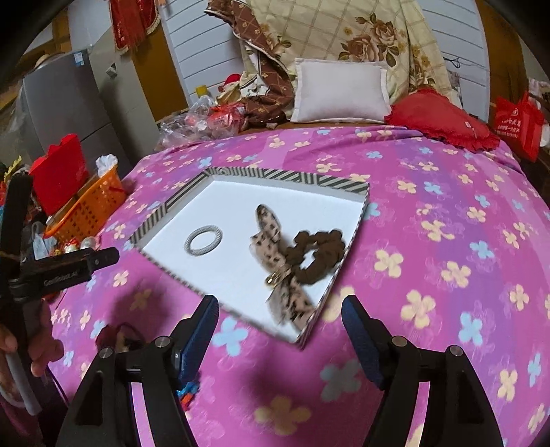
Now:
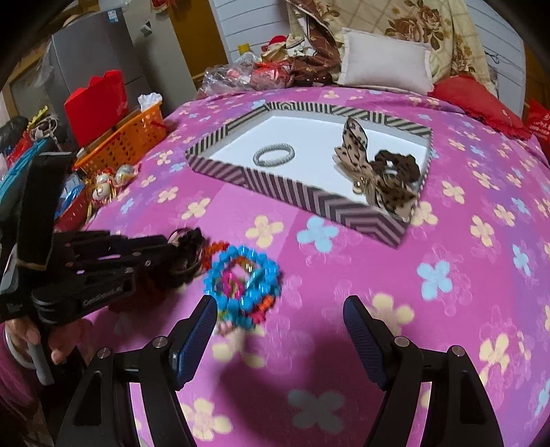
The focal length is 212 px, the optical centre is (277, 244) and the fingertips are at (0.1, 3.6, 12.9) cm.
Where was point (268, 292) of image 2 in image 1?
[187, 392]
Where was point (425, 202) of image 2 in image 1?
[348, 286]
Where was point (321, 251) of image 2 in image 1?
[231, 355]
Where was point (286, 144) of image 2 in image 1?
[214, 226]
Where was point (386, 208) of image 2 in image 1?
[290, 314]
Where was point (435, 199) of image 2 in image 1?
[361, 281]
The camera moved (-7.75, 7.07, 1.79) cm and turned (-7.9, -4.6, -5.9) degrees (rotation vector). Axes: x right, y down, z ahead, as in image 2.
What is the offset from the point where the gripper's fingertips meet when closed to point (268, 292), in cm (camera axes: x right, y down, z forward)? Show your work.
Match in image 1: (187, 392)
Lens distortion: too large to triangulate
Estimated depth: about 15.2 cm
Right of the camera = (x - centre x) * depth / focal length = (268 - 277) * 15.2 / 212 = -0.6 cm
Down from the camera = (y - centre y) * depth / focal length = (292 - 244) * 15.2 / 212 = 3.4 cm
From the fingertips = (right, down, depth) - fingertips = (-0.6, 3.4, 15.2) - (0.1, 3.6, 12.9) = (-0.7, -0.2, 2.3) cm
Would closing now pinch that exact spot? no
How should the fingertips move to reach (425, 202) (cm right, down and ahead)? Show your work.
Match in image 1: (348, 286)
Lens distortion: too large to triangulate
Estimated depth: about 19.0 cm
Right of the camera: about 16.4 cm
Down from the camera: about -4.7 cm
From the fingertips = (right, down, depth) - fingertips = (16.4, -4.7, 19.0) - (0.1, 3.6, 12.9) = (16.3, -8.3, 6.1) cm
Would closing now pinch that exact spot? no
